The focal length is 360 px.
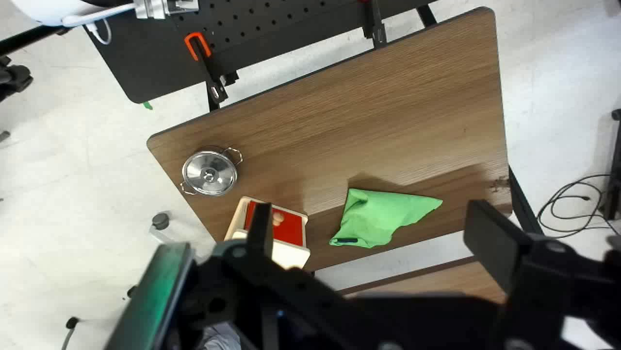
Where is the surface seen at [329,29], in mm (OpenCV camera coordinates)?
(27, -242, 585)

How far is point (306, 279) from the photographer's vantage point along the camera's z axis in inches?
3.65

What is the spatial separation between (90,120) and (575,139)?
193.3cm

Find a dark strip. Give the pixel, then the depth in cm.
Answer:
[347,240], 80.6 cm

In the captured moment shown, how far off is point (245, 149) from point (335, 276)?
1.349 metres

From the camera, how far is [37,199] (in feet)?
5.220

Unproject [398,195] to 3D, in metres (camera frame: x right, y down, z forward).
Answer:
(0.174, 0.038, 0.725)

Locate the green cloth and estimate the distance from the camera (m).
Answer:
[380,213], 0.735 m

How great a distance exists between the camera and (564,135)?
4.750 ft

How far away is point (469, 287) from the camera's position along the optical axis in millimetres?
748

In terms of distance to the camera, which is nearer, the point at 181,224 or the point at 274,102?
the point at 274,102

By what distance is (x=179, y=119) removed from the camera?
1.376 metres

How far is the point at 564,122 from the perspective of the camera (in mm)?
1414

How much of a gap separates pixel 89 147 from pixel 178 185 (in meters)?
0.957

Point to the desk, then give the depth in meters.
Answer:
[368,127], 0.654 meters

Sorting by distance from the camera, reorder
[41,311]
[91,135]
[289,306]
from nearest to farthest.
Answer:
[289,306] < [91,135] < [41,311]

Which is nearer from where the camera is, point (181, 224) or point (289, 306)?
point (289, 306)

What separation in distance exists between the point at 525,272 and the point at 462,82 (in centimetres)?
57.7

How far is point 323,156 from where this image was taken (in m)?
0.690

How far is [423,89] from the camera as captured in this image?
2.013 feet
